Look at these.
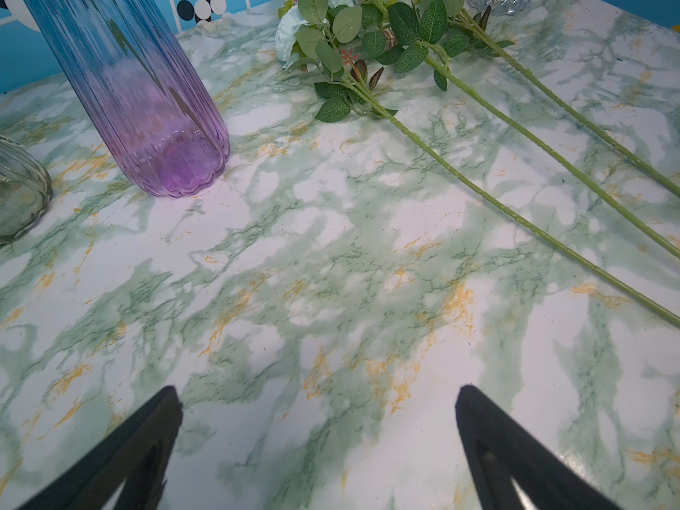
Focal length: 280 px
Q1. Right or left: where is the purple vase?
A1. left

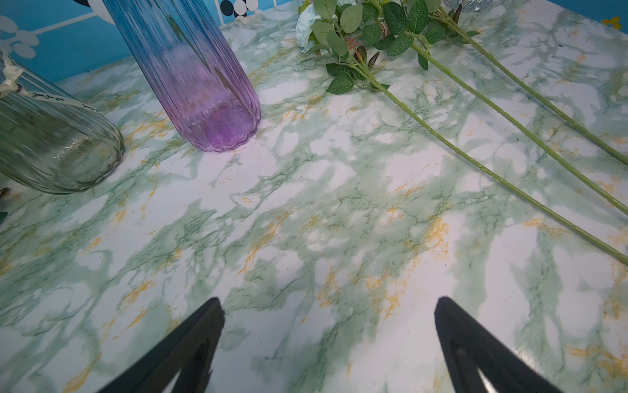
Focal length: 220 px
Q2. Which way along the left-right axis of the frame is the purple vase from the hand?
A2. left

